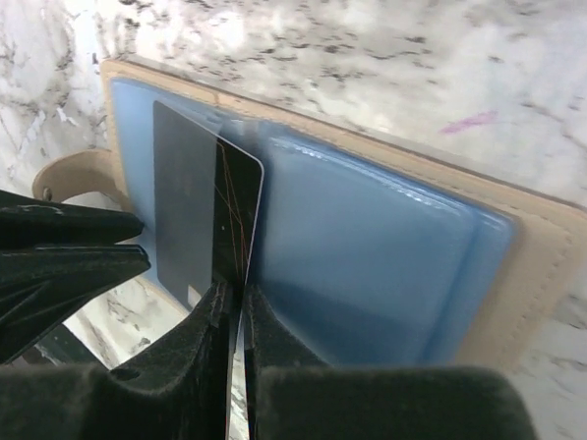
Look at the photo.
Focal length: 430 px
Measured at the fingertips, my distance to the card holder at (417, 257) is 6 cm.
The remaining forward travel before the fingers are even with the black card at (208, 174) is 3 cm.
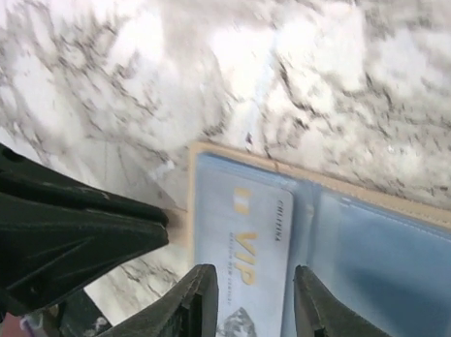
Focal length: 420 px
Measured at the fingertips, my distance to the card holder at (396, 264) is 5 cm.
The remaining forward travel before the fingers are even with the silvery credit card at (241, 206) is 5 cm.
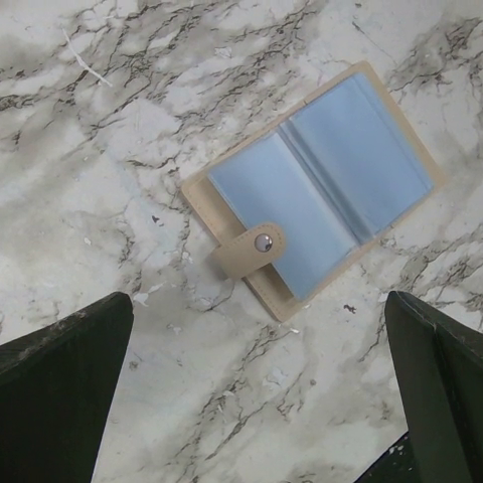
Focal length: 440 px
Measured at the fingertips, my distance to the tan card holder at (250, 249) is 9 cm.
